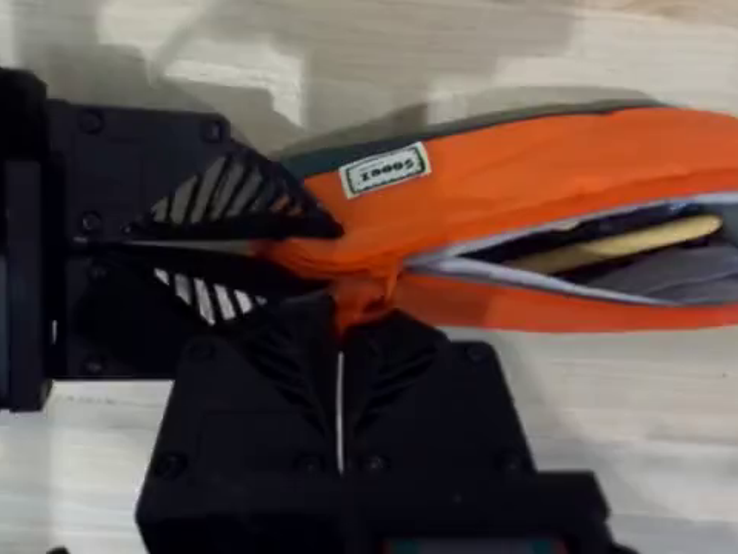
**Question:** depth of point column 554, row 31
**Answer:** 26.7 cm

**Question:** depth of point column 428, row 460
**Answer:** 13.1 cm

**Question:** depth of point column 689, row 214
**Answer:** 25.6 cm

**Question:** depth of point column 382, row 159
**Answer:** 23.6 cm

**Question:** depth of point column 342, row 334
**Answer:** 18.2 cm

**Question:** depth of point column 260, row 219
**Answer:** 19.7 cm

